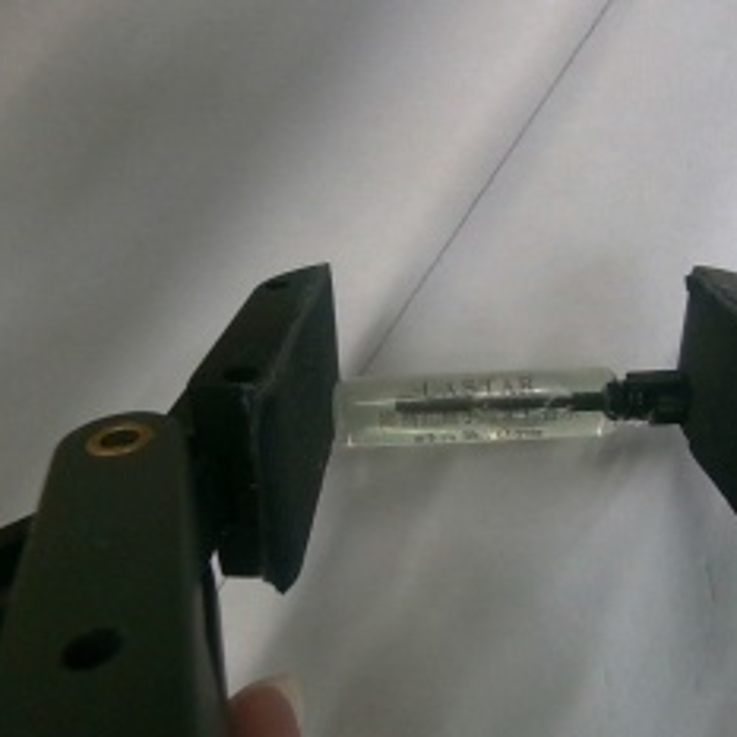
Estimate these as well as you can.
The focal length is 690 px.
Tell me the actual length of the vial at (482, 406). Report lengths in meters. Taking its longest dimension, the vial at (482, 406) measures about 0.039 m.
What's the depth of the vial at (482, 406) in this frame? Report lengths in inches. The camera sees the vial at (482, 406) at a depth of 3.8 in.
